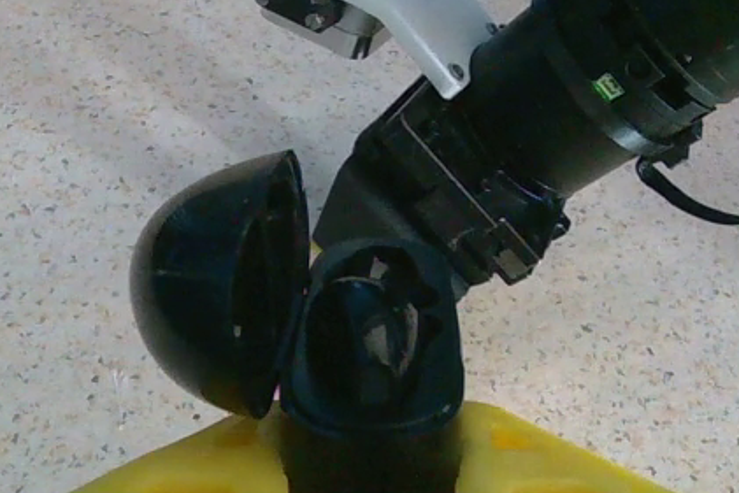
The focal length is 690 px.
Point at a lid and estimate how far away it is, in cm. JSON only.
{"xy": [222, 257], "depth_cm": 7.5}
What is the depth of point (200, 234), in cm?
7.7
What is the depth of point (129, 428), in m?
0.234
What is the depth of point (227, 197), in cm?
8.1
